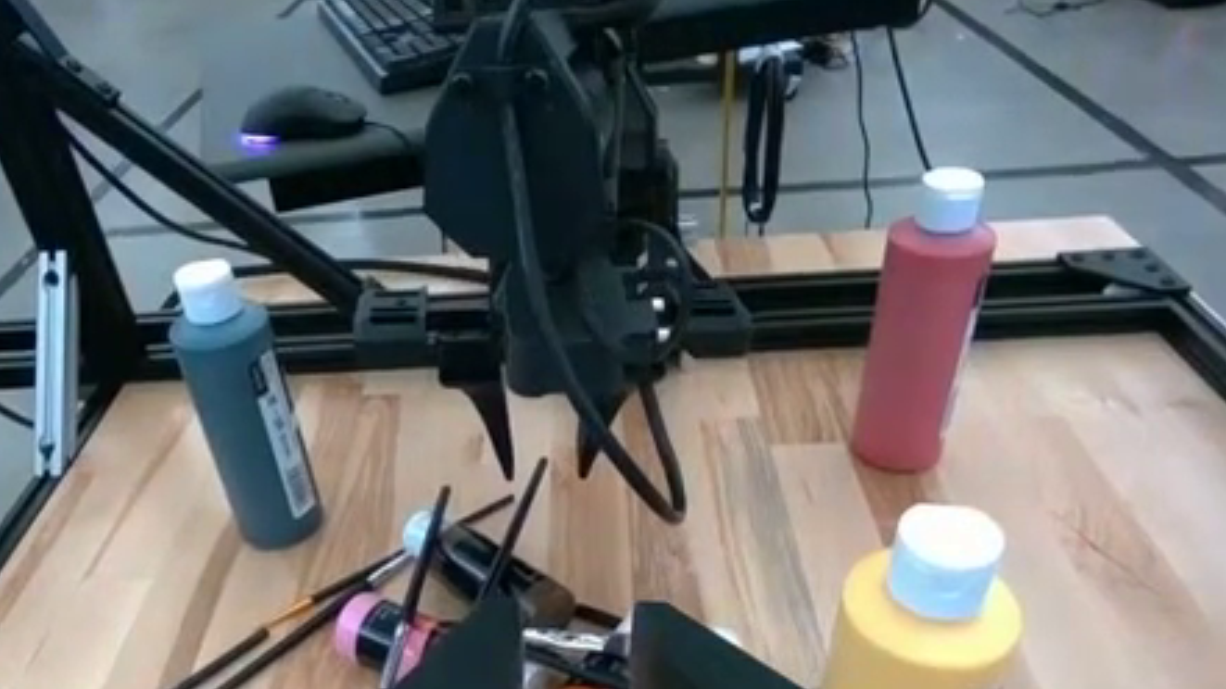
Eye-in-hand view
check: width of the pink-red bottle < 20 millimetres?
no
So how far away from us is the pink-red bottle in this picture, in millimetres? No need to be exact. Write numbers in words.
four hundred forty millimetres
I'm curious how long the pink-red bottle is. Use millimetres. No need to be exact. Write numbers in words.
one hundred sixty-five millimetres
